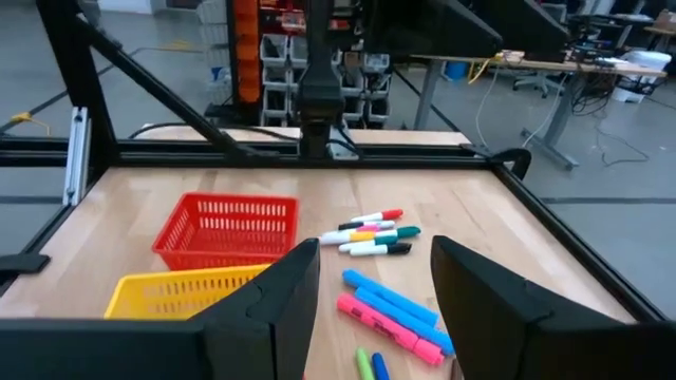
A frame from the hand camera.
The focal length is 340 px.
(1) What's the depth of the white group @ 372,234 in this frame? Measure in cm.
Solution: 47.6 centimetres.
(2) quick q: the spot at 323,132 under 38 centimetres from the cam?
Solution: No.
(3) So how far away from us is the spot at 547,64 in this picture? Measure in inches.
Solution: 88.7 inches.
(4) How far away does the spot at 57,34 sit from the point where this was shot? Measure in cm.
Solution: 46.2 centimetres.
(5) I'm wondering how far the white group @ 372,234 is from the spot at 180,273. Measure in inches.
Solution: 9.7 inches.
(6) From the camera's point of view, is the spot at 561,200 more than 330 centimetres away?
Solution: No.
